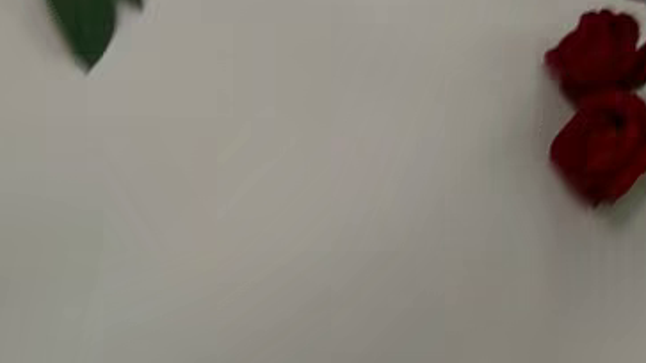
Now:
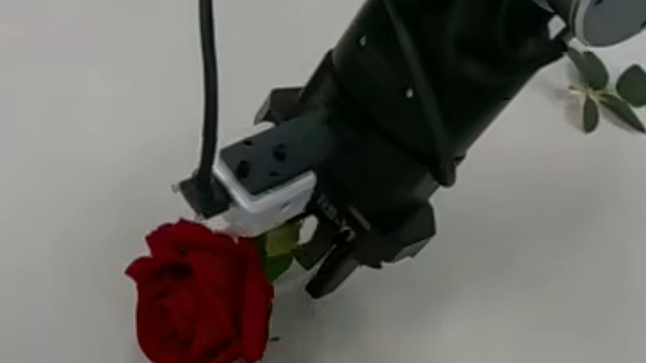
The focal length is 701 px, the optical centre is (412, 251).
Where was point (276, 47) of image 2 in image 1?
out of view
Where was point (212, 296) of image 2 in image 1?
[634, 141]
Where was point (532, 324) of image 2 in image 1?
out of view
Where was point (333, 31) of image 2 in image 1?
out of view
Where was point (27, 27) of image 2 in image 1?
out of view
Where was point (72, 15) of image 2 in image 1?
out of view
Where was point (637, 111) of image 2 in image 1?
out of view
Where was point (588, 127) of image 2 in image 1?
out of view
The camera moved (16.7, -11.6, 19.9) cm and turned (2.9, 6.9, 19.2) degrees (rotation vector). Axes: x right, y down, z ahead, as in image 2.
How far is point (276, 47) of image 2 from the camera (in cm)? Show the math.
In image 1: out of view, so can't triangulate
Depth: about 57.3 cm
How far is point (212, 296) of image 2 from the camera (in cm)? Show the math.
In image 1: (634, 141)
Lens distortion: small
Without the rotation = (634, 141) rotated by (-2.9, -6.9, -19.2) degrees = (504, 128)
Parallax in x = 504 - 212 = 292 px
Pixels from centre = 504 - 412 = 92 px
Depth = (focal length * move right - pixels from centre * move ahead) / parallax = (701 * 16.7 - 92 * 19.9) / 292 = (11706.7 - 1830.8) / 292 = 9875.9 / 292 = 33.8 cm
